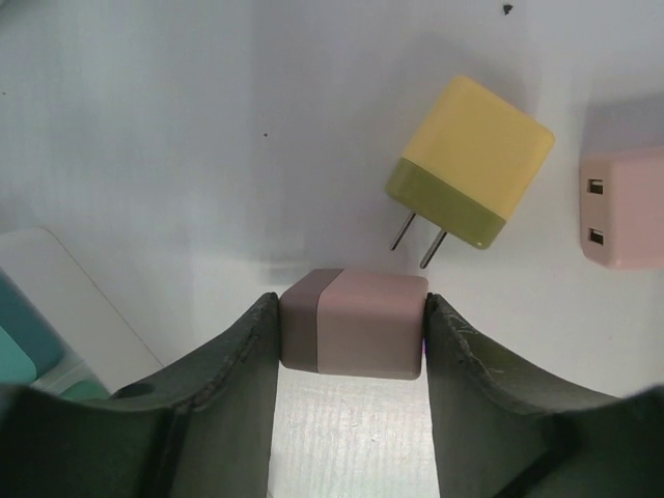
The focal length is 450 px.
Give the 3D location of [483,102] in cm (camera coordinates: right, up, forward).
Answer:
(4.8, 4.6, 13.6)

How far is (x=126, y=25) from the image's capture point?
0.17m

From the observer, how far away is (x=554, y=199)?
0.540ft

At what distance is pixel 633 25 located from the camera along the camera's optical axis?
0.15 metres

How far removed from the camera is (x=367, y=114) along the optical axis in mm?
165

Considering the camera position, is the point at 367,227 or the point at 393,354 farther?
the point at 367,227

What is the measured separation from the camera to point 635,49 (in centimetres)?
15.3

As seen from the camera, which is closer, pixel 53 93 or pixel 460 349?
pixel 460 349

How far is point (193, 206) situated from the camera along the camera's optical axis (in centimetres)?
17.6

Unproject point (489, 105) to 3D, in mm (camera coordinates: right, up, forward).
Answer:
(49, 45, 136)

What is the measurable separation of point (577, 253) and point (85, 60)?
0.655ft

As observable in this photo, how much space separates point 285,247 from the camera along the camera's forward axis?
176 mm

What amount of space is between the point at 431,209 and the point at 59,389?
0.14 metres

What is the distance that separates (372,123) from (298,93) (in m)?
0.03

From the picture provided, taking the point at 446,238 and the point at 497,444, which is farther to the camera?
the point at 446,238

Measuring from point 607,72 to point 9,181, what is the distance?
0.23m

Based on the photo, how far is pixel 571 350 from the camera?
17.5 centimetres

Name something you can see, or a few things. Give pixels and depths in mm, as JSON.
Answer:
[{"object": "yellow plug", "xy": [467, 161], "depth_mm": 139}, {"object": "mauve plug", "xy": [363, 337], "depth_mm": 137}]
